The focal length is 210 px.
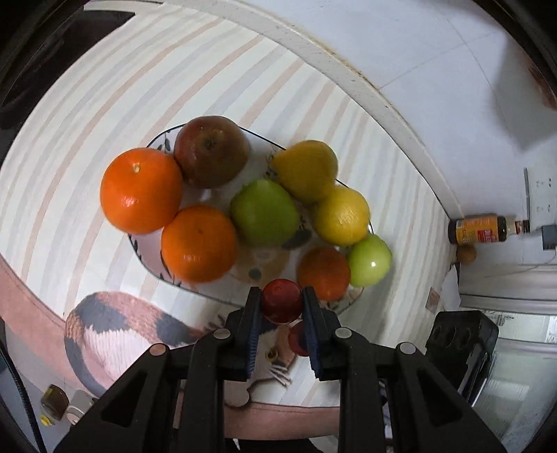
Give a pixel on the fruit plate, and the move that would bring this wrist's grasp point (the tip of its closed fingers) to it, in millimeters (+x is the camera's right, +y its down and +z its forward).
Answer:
[181, 284], offset (-82, 5, 31)

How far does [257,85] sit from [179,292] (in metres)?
0.263

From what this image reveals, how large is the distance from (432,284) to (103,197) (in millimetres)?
561

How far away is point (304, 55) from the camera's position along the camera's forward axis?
0.252m

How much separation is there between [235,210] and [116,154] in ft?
0.480

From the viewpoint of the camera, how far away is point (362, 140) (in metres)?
0.300

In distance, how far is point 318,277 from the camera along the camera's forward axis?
0.192 meters

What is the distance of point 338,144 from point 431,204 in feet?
0.956

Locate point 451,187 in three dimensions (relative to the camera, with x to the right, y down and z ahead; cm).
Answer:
(40.0, -11.4, 37.1)

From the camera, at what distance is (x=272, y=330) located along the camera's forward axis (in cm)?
22.3

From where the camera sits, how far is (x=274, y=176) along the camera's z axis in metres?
0.218

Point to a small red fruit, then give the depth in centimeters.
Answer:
(280, 299), 10.8 centimeters

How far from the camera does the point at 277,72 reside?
0.242 meters

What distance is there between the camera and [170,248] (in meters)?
0.138

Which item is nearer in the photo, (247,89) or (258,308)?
(258,308)

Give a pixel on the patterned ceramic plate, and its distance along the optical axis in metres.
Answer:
(149, 265), 0.152 metres

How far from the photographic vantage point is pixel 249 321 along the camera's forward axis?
0.085m

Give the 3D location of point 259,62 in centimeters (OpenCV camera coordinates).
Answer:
(-3.0, -24.8, 23.0)

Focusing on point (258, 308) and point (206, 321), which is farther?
point (206, 321)

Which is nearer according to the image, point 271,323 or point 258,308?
point 258,308
